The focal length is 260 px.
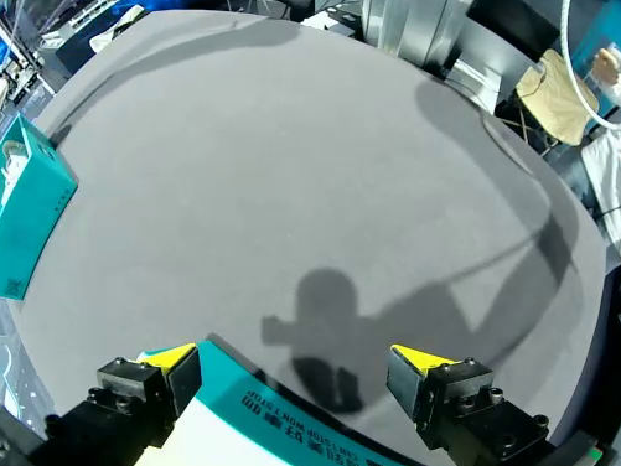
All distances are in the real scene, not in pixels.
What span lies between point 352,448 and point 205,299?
0.254 metres

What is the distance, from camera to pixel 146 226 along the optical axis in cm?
33.3

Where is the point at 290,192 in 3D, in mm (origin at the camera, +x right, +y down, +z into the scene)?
(-26, -54, 345)

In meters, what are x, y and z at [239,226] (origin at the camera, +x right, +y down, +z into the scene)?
(-0.091, -0.010, 0.331)

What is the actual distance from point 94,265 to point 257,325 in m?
0.291

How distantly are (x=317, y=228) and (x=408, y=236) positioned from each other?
0.119m

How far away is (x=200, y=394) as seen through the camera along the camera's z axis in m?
0.154

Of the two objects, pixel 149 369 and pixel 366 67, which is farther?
pixel 366 67

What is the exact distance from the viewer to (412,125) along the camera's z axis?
1.260 ft

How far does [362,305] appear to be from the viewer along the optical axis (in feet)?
0.986

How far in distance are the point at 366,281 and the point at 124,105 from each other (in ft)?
1.970

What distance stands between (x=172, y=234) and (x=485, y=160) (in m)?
0.508

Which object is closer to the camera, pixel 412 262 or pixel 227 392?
pixel 227 392

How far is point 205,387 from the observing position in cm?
17.1

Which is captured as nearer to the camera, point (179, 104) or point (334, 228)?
point (334, 228)

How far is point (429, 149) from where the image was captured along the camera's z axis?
1.213 ft

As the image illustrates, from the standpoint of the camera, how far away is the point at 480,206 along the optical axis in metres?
0.341

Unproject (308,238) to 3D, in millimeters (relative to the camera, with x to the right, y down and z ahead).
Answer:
(-3, 7, 326)

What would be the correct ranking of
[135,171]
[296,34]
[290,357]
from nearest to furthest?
[290,357] → [135,171] → [296,34]

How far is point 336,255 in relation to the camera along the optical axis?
0.319m

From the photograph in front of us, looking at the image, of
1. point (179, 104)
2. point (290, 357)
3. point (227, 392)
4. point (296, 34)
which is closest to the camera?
point (227, 392)

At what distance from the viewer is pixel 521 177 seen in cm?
36.1

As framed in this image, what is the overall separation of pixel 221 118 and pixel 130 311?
33.1 centimetres
